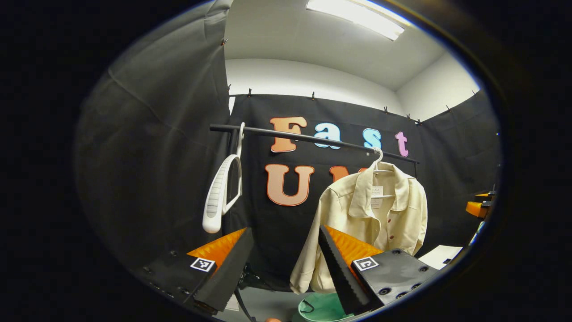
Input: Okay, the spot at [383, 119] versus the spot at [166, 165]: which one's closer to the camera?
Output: The spot at [166, 165]
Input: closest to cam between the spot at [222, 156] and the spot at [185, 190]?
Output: The spot at [185, 190]
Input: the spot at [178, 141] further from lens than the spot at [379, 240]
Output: Yep
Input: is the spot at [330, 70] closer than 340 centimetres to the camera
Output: Yep
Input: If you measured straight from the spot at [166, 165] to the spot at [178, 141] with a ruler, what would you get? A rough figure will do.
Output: ~11 centimetres
